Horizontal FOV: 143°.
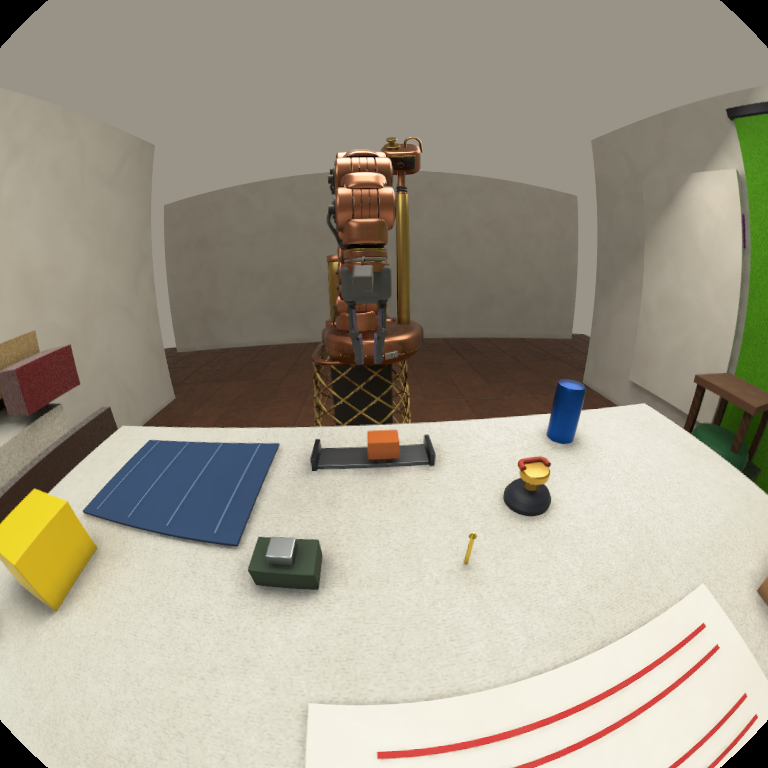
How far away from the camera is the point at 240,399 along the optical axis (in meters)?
2.611

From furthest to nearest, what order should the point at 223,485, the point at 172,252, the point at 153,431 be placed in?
1. the point at 172,252
2. the point at 153,431
3. the point at 223,485

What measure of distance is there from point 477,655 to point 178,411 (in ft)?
9.557

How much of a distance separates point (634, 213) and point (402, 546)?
298.1 cm

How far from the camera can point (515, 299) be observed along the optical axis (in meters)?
4.523

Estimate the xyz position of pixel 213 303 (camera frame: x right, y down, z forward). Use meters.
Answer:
(-2.722, -1.285, 4.281)

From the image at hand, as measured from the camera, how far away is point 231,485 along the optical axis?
0.461m

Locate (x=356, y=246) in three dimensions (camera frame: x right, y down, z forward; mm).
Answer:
(-38, -191, 397)

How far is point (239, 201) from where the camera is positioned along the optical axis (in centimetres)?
373.7

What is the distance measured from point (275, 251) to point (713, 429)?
506.5 centimetres

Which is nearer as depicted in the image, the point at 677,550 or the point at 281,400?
the point at 677,550

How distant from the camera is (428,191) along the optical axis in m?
3.875

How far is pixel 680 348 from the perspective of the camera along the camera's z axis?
4.774ft

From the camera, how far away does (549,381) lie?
9.431 ft

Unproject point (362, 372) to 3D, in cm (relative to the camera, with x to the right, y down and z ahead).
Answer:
(-9.4, -5.0, 134.7)

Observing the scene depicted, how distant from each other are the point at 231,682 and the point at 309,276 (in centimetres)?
459.4

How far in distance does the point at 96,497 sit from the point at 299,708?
518 millimetres

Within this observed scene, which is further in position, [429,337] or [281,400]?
[429,337]

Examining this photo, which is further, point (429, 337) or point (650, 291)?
point (429, 337)

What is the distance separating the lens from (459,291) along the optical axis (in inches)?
175.21

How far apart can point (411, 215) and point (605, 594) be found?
4637 millimetres

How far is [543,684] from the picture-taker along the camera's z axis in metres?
0.161

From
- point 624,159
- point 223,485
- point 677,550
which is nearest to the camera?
point 677,550
